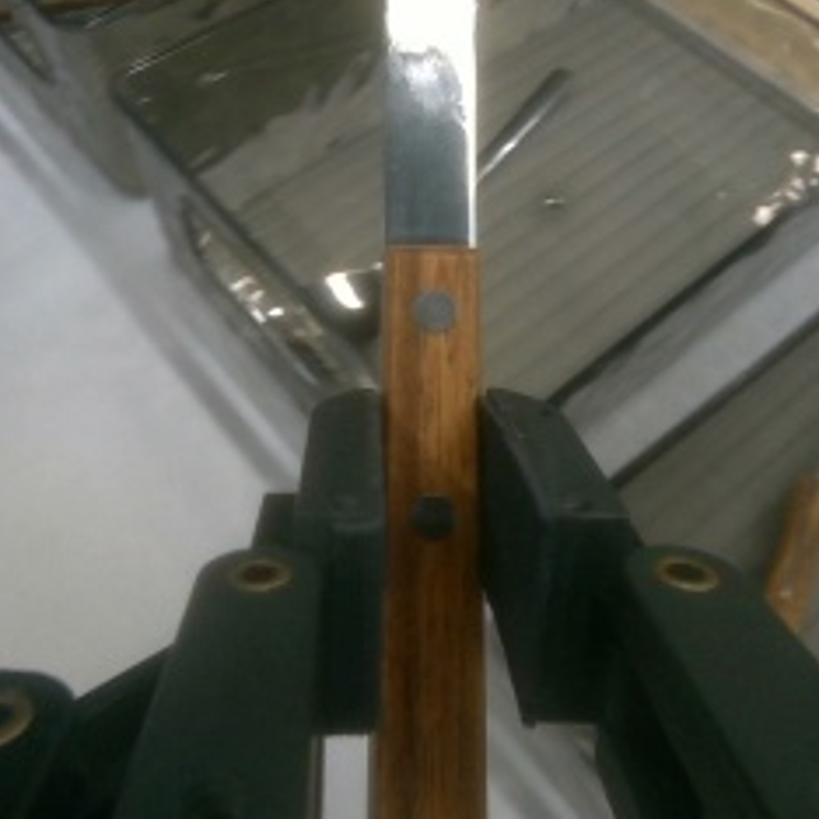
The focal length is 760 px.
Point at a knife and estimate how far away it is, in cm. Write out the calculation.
Location: (428, 439)
Edge pixels: (386, 398), (477, 398)
Apparent size = 477 - 386 = 91 px
Real size ≈ 1.0 cm
Distance from the camera = focal length × real size / apparent size = 760 × 1.0 / 91 = 8.4 cm
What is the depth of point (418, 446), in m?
0.086
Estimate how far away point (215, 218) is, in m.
0.199
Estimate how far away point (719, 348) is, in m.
0.267
